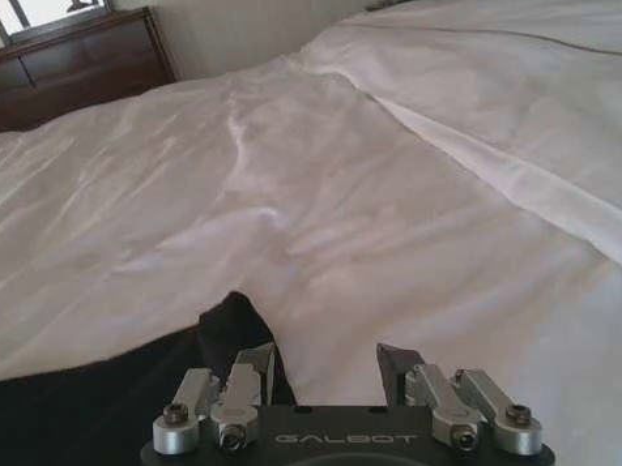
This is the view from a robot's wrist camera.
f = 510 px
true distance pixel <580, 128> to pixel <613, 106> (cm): 3.5
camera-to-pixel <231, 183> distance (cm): 67.2
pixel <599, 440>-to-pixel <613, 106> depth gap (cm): 18.3
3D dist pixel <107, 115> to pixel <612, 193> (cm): 132.0
